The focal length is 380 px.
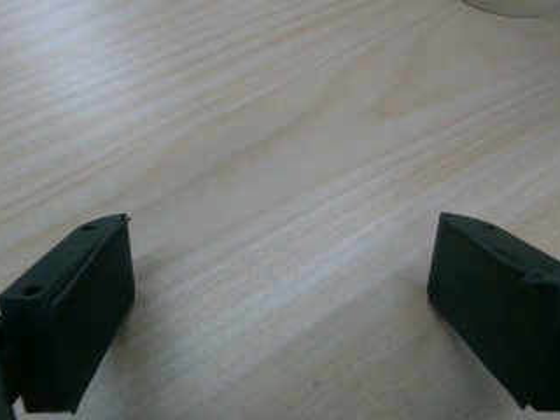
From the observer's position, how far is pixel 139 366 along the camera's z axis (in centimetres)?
9.2

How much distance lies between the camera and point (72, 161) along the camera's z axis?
11.8 centimetres

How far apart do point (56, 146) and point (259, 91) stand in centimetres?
7.3

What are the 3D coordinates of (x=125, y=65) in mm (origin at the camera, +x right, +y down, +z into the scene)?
(-60, -56, 143)

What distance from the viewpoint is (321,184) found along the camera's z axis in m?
0.123

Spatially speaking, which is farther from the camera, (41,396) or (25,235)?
(25,235)

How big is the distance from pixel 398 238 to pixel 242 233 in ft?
0.152

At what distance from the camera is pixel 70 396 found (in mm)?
59

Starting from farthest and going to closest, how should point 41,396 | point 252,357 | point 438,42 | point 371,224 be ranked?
point 438,42
point 371,224
point 252,357
point 41,396

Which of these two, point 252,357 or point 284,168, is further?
point 284,168

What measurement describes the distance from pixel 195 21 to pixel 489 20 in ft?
0.420

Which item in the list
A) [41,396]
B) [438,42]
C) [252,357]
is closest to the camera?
[41,396]

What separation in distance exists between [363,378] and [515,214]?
0.072 meters

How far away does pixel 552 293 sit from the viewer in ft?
0.209

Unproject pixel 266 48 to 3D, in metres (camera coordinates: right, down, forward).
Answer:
(-0.006, -0.066, 0.154)

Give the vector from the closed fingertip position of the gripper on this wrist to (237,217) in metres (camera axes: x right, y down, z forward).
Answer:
(-0.014, -0.005, 0.001)

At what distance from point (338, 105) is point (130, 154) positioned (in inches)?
2.96

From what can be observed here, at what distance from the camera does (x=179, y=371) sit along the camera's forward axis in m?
0.091

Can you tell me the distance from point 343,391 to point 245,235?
0.159ft

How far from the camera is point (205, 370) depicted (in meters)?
0.092

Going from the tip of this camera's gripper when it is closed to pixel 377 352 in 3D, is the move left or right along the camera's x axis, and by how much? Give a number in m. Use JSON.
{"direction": "right", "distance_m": 0.024}

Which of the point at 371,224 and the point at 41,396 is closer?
the point at 41,396

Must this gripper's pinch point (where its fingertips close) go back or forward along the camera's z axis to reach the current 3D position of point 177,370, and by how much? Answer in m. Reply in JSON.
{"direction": "back", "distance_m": 0.022}

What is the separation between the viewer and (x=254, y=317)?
0.100m

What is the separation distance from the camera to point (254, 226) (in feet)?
0.372

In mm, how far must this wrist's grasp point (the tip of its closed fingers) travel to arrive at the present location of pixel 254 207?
13

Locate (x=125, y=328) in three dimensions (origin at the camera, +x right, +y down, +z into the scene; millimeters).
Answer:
(-40, 31, 96)
